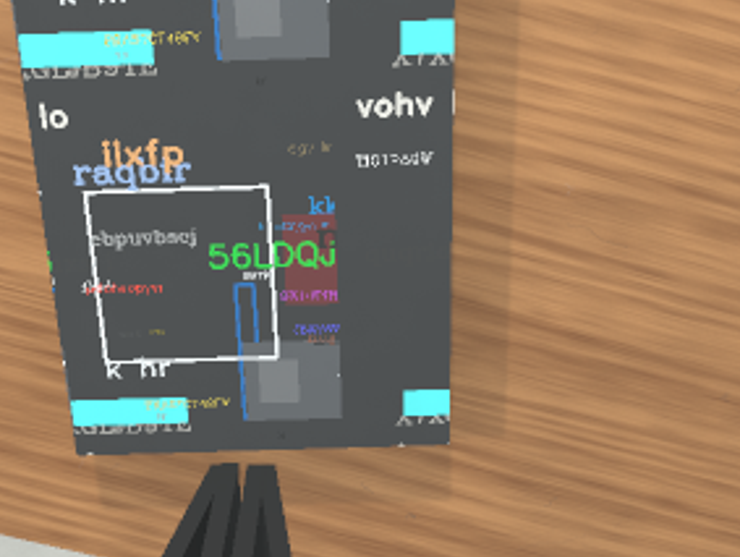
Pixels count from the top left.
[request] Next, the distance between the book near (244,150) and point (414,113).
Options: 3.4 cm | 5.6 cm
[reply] 5.6 cm
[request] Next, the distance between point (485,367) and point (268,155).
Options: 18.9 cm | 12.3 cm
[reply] 12.3 cm
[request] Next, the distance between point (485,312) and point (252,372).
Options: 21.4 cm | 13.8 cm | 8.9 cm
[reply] 8.9 cm
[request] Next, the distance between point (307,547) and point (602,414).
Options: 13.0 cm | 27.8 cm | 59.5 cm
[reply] 13.0 cm
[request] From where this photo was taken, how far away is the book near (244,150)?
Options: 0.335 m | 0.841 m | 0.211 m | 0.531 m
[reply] 0.335 m
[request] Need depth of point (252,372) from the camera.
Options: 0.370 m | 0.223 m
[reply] 0.370 m
